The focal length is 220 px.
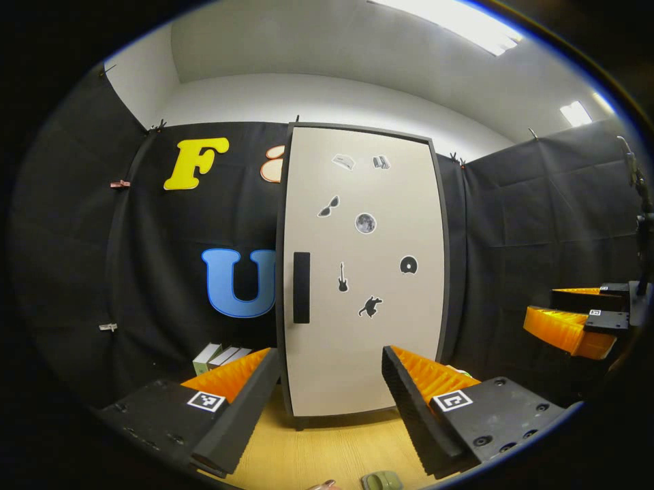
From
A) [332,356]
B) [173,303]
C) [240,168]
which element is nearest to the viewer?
[332,356]

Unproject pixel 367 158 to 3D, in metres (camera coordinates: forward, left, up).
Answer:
(0.484, -0.098, 0.239)

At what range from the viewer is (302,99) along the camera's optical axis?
112.0 cm

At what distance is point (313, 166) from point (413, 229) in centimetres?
27.9

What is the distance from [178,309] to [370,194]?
0.879 meters

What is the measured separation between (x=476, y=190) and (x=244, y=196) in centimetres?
133.0

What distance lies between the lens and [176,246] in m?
0.765

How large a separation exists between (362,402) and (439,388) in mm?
485

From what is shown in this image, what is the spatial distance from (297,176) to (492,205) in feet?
3.864

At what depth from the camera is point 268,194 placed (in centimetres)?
90.5

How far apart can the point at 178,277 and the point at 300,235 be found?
660 millimetres

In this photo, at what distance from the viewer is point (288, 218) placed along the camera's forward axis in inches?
17.71

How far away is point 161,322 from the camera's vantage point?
26.83 inches

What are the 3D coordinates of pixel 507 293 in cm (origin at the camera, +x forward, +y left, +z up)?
(84.1, -95.6, -29.0)

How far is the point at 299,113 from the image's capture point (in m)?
1.083

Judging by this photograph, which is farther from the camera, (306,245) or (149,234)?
(149,234)

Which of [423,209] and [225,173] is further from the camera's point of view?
[225,173]

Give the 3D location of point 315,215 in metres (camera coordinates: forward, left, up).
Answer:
(0.455, 0.025, 0.071)

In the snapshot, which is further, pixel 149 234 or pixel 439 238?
pixel 149 234

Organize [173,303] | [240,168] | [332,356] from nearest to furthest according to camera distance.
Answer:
1. [332,356]
2. [173,303]
3. [240,168]

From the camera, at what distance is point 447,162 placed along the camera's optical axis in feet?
3.812

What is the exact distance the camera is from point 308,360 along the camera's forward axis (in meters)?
0.412

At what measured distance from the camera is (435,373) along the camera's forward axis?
0.095m
